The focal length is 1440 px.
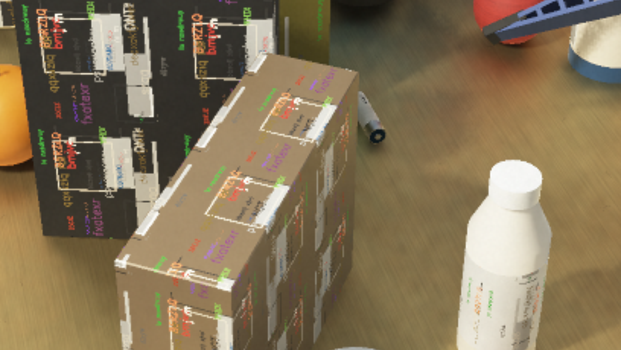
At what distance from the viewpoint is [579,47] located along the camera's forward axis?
114.3 centimetres

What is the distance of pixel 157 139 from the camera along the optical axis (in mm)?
936

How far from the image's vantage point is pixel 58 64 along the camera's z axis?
903 millimetres

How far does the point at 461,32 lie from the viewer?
3.933 feet

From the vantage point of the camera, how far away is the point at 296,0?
1.018 metres

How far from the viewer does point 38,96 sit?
91.9cm

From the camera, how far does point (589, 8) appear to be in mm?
965

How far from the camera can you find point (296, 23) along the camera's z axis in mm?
1030

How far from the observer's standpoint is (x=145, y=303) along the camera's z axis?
29.51 inches

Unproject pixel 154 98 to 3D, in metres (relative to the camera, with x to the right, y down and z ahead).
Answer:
(-0.099, -0.049, 0.915)
